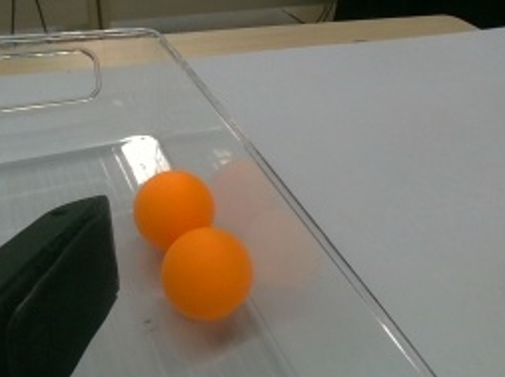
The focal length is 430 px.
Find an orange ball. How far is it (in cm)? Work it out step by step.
Position in the image: (206, 270)
Edges: (207, 228), (207, 320)
Size in pixels = 320 - 228 = 92 px
Real size ~ 3.9 cm
Depth = focal length * real size / size in pixels = 430 * 3.9 / 92 = 18.2 cm
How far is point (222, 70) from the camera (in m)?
0.391
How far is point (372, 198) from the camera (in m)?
0.292
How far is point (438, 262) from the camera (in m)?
0.257
